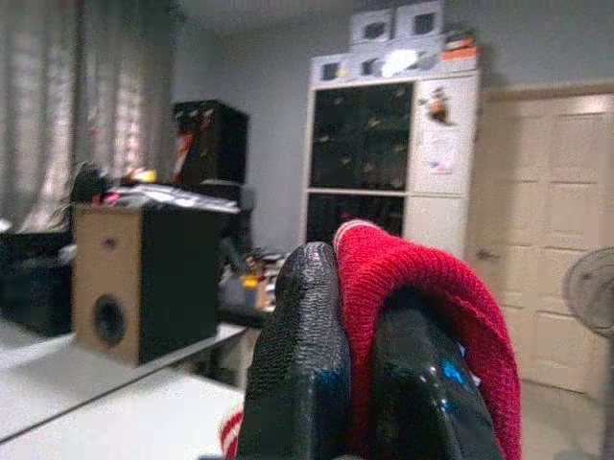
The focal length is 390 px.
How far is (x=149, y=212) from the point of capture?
2.938 feet

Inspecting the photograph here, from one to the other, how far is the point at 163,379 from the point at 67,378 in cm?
20.9

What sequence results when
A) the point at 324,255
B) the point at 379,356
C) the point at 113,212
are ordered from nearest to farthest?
1. the point at 379,356
2. the point at 324,255
3. the point at 113,212

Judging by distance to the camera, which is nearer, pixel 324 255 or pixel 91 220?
pixel 324 255

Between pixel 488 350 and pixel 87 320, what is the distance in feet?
3.574

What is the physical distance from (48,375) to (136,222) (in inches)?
15.47

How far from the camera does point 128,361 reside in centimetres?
92.0

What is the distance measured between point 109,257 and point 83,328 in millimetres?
209

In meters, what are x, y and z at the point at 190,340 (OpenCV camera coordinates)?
(-0.330, 0.302, 1.065)

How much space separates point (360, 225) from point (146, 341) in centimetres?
96.4

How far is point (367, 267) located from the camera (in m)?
0.065

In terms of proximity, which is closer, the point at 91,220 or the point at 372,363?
the point at 372,363

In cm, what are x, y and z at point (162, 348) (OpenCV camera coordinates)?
(-37.3, 29.7, 97.6)

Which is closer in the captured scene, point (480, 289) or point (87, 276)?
point (480, 289)

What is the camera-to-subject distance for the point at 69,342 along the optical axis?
1.044 m

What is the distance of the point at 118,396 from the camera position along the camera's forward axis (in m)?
0.800

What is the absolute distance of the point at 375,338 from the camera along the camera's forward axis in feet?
0.200

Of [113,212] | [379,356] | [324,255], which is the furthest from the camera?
[113,212]

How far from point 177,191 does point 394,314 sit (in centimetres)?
109.7

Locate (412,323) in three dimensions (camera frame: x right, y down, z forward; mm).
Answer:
(16, 15, 63)

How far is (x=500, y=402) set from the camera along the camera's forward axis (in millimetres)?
64

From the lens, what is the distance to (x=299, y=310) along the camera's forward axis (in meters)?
0.064

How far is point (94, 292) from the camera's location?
0.942 m
